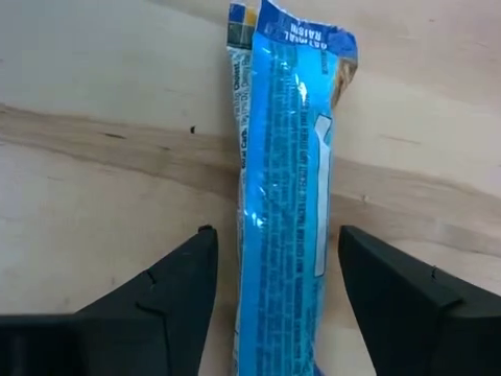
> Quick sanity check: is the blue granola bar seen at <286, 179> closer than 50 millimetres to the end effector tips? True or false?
True.
